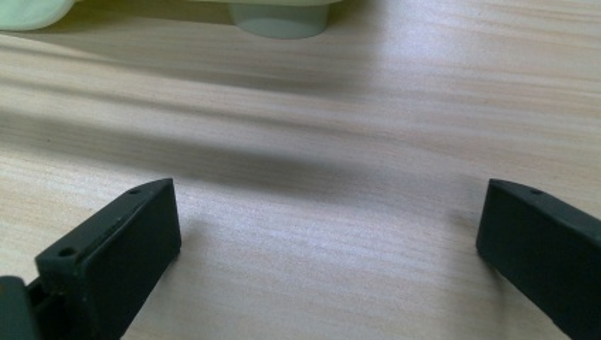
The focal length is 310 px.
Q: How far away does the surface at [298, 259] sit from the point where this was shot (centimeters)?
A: It's about 12.3 centimeters away.
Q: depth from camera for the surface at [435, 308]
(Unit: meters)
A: I'd say 0.115 meters.
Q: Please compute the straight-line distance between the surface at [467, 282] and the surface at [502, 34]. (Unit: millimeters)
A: Around 158 millimeters, point to point.
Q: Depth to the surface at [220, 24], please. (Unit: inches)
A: The camera is 7.6 inches from the surface at [220, 24].
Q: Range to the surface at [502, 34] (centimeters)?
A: Looks like 19.0 centimeters.
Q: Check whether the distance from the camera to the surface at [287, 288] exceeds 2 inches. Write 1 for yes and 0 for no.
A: 1
